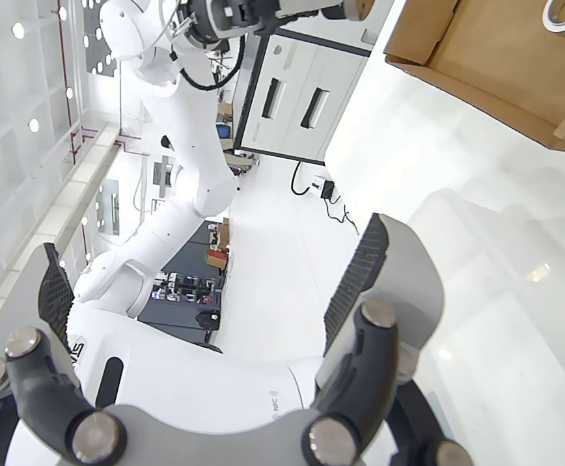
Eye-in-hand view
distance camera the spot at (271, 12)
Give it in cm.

I'd say 24.0cm.

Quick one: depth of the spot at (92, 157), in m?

Around 6.085m.

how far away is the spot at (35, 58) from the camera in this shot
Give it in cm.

About 459.0cm from the camera.

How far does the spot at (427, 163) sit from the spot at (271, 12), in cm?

Roughly 32.8cm in a straight line.

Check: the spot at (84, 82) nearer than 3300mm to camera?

no

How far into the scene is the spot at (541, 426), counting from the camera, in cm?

About 28.8cm.

